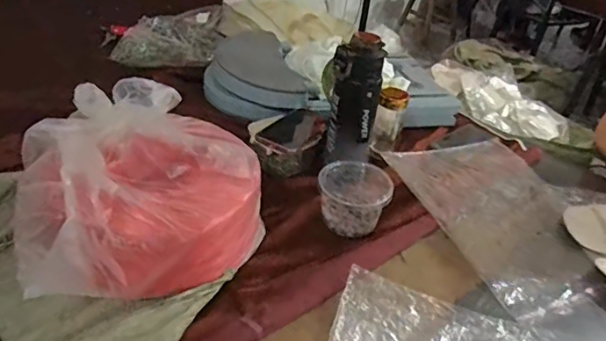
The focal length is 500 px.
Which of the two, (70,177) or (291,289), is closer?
(70,177)

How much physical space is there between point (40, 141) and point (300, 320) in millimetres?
386

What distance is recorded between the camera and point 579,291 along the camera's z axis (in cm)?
70.5

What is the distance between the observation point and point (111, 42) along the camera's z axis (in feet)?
4.016

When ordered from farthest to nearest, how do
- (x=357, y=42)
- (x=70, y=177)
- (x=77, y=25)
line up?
(x=77, y=25) → (x=357, y=42) → (x=70, y=177)

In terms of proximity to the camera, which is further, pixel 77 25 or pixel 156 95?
pixel 77 25

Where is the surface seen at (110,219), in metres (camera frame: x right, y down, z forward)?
(-0.219, 0.055, 0.566)

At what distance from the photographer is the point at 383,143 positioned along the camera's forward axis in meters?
0.965

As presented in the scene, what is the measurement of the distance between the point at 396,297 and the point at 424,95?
0.514m

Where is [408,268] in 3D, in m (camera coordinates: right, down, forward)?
(0.155, 0.144, 0.729)

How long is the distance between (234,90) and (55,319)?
578mm

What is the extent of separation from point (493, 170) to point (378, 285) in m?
0.383

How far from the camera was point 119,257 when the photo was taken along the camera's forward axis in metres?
0.550

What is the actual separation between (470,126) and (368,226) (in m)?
0.429

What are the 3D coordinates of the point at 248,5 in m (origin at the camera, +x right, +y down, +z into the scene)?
(-0.135, -0.410, 1.239)

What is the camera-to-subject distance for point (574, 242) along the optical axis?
2.546 feet

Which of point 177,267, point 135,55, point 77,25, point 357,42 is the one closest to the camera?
point 177,267

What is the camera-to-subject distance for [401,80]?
3.410 feet

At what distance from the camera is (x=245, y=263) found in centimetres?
68.5

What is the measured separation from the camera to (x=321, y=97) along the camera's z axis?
0.956 m

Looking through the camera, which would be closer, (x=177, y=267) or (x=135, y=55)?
(x=177, y=267)

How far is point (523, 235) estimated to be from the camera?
79.2 cm

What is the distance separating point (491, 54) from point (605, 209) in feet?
6.257
